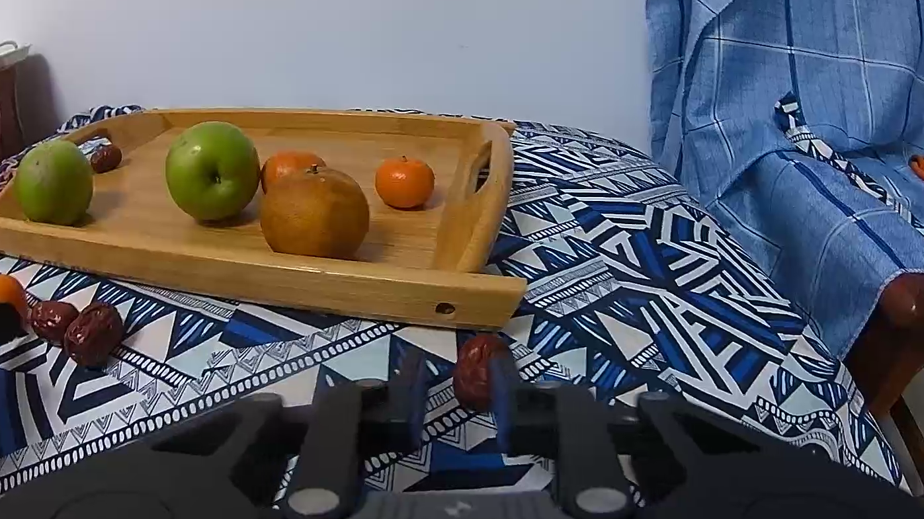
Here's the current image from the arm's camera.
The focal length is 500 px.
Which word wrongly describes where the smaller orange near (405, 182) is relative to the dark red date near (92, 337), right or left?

left

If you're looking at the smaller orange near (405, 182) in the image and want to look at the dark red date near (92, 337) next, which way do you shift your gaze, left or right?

left

